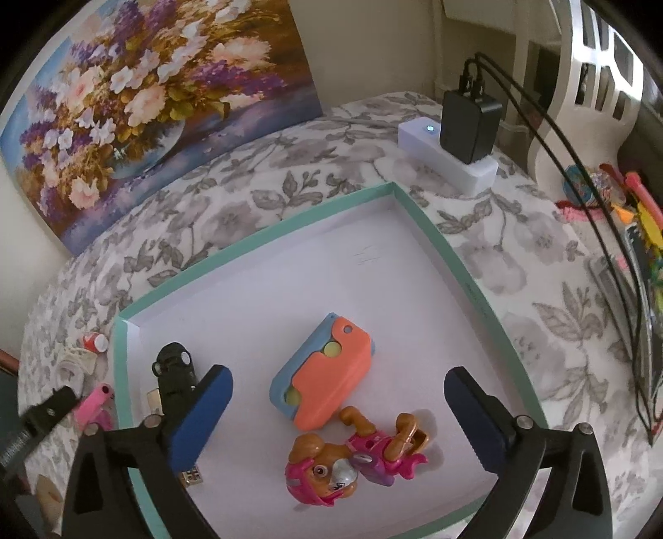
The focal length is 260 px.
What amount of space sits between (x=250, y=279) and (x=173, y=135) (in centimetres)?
29.8

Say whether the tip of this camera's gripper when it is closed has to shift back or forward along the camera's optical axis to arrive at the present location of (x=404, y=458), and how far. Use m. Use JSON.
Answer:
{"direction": "back", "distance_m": 0.024}

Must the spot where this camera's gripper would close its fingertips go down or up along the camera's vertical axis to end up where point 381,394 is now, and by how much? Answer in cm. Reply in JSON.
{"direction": "down", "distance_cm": 2.9}

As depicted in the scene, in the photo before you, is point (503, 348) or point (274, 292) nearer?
point (503, 348)

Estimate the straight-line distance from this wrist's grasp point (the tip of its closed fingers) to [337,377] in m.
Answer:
0.016

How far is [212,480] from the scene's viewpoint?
0.137 meters

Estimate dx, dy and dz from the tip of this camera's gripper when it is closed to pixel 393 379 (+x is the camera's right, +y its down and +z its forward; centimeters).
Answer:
(3.6, 1.9, 2.5)

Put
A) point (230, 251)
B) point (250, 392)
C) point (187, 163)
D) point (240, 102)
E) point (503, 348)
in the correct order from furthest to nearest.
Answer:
point (187, 163) > point (240, 102) > point (230, 251) > point (250, 392) > point (503, 348)

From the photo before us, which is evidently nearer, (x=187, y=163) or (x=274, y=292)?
(x=274, y=292)

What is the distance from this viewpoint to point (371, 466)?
0.101m

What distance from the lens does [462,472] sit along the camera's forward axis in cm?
11.8

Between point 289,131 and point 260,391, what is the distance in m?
0.349

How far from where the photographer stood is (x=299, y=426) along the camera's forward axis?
0.131 metres

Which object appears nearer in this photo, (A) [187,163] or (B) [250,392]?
(B) [250,392]

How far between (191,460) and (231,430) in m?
0.106

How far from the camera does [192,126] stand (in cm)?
27.7

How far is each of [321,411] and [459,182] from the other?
0.763 ft

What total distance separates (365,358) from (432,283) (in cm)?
7.8

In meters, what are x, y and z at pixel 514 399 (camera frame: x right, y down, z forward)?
(0.118, 0.071, 0.127)

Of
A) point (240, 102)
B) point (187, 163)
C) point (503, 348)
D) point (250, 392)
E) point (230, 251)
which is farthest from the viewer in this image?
point (187, 163)

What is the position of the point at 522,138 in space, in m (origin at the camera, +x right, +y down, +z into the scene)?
(0.292, -0.241, 0.263)

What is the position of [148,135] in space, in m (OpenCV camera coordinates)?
(-0.290, -0.242, 0.257)

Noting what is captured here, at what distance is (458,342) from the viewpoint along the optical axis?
157 mm

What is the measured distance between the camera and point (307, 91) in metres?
0.290

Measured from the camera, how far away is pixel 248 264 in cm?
20.9

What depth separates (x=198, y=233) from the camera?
0.254 m

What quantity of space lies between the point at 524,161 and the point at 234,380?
0.458 metres
